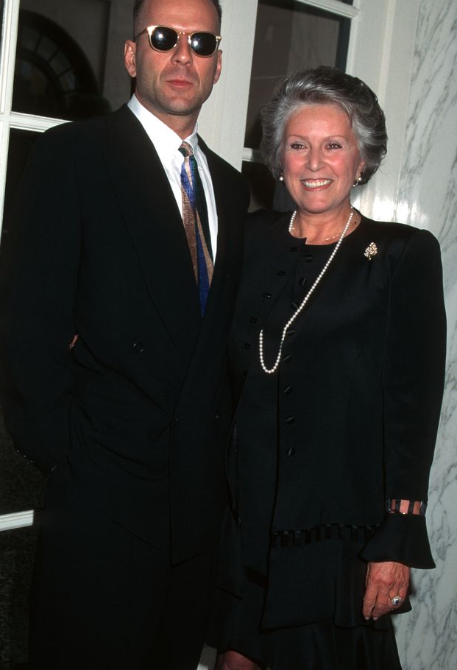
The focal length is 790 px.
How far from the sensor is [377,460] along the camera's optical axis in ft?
5.96

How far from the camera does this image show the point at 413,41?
108 inches

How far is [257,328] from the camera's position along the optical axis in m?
1.83

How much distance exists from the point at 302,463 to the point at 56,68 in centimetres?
169

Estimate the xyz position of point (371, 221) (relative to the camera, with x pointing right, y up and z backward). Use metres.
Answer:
(0.35, 0.28, -1.95)

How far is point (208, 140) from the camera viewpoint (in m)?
2.30

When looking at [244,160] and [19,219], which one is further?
[244,160]

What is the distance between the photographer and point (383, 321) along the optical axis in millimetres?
1784

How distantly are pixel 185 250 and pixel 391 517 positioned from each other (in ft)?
2.47

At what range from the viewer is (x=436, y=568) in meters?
2.75

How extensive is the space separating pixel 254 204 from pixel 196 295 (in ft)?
3.37

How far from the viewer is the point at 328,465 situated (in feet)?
5.84

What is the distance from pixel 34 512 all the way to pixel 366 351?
960mm

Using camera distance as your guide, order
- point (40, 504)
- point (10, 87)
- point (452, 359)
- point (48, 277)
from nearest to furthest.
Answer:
point (48, 277), point (10, 87), point (40, 504), point (452, 359)

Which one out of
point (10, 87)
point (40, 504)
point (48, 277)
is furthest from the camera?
point (40, 504)

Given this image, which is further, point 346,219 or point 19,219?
point 346,219

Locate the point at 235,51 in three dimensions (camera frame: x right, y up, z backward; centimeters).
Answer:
(2, 83, -231)

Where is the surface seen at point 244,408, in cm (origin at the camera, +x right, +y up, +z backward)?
(4, -17, -179)

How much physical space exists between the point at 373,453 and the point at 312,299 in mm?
379

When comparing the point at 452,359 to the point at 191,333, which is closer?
the point at 191,333

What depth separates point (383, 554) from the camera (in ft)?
5.79

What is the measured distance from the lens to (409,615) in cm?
279

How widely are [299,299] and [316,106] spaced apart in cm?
47
